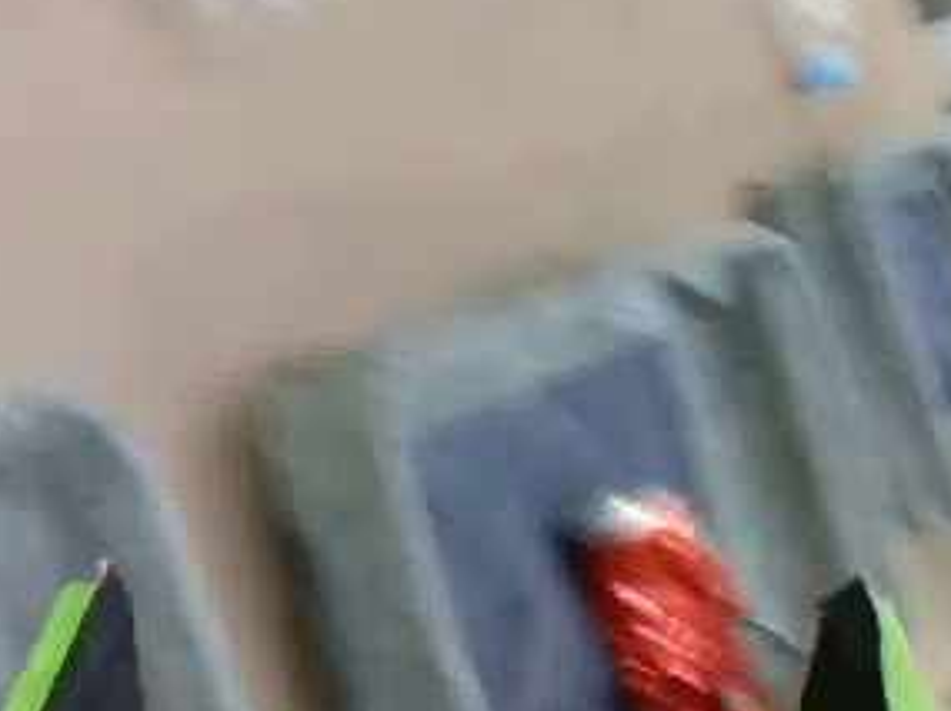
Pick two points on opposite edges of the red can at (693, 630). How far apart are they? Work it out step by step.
Real span ≈ 6.1 cm
Edge pixels: (615, 659), (746, 611)
Span in pixels = √((746 - 615)² + (659 - 611)²) = 140 px
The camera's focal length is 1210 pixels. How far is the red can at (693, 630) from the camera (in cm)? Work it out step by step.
Distance from the camera = focal length · real span / span in pixels = 1210 · 6.1 / 140 = 52.7 cm
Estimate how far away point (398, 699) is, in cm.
38.9
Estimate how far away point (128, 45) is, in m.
0.439
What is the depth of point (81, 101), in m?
0.421
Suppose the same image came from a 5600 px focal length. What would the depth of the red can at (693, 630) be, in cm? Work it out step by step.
Distance from the camera = focal length · real span / span in pixels = 5600 · 6.1 / 140 = 244.0 cm
